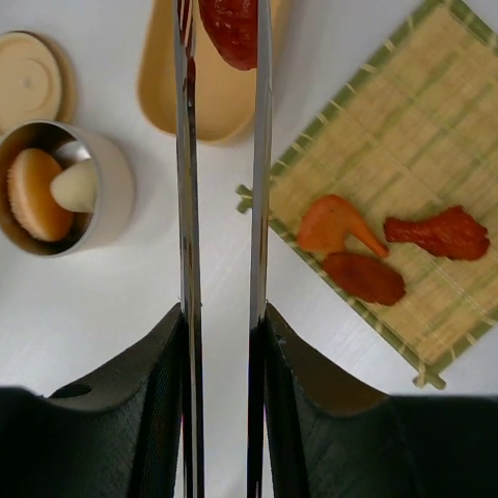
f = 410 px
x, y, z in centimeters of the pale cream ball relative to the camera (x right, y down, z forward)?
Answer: (-13.1, -5.6, 33.8)
